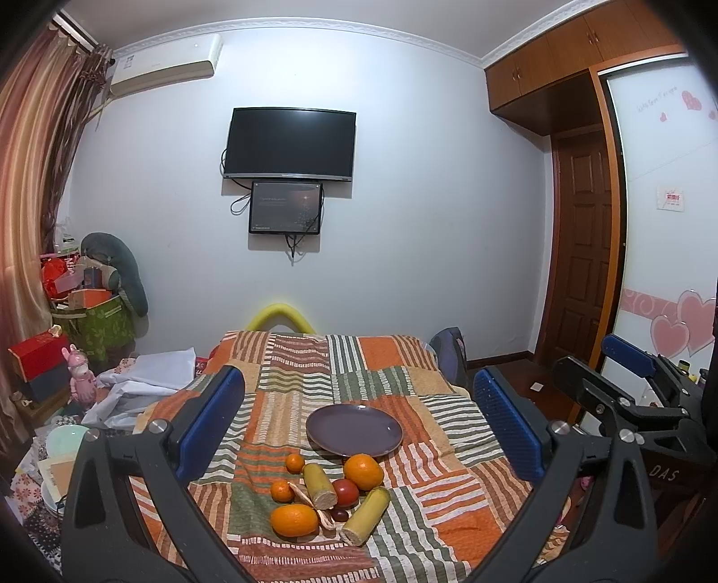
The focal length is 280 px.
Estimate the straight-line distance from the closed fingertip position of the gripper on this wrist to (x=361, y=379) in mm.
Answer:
641

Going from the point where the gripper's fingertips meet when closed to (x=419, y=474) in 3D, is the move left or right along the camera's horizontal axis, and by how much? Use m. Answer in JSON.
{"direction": "right", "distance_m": 0.107}

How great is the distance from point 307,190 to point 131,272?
1160 mm

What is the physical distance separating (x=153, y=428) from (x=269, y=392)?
0.625 meters

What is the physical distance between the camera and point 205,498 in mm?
283

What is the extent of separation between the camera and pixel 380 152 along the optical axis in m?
1.546

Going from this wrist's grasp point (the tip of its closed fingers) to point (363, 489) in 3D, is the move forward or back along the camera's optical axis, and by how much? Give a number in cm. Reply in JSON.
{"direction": "forward", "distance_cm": 22.1}

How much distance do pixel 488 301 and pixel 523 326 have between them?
1.764 ft

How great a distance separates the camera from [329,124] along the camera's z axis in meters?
1.377

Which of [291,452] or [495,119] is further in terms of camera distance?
[495,119]

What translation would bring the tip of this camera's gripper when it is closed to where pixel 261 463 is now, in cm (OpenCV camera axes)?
(-17.3, 26.9, 26.1)

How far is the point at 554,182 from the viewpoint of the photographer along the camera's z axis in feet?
5.850

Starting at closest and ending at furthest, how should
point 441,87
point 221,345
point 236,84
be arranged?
1. point 221,345
2. point 236,84
3. point 441,87

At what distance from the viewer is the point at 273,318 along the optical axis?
156.6 centimetres

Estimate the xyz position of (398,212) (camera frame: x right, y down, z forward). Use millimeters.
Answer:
(233, -471, 1643)

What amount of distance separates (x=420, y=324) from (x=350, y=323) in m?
0.480

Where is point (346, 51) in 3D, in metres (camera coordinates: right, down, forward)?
(-0.092, -1.600, 1.344)

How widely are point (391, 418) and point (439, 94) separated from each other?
6.549 feet

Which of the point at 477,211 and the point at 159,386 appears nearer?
the point at 159,386

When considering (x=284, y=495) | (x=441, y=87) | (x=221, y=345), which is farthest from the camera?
(x=441, y=87)

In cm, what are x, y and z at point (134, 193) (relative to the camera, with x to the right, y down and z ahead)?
(-141.2, -60.2, 121.4)

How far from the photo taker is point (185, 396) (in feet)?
1.712

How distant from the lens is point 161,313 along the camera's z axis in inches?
55.09

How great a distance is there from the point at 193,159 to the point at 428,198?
4.887ft

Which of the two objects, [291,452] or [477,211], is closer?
[291,452]

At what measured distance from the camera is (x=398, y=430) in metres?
0.514

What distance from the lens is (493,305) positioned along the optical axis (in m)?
1.959
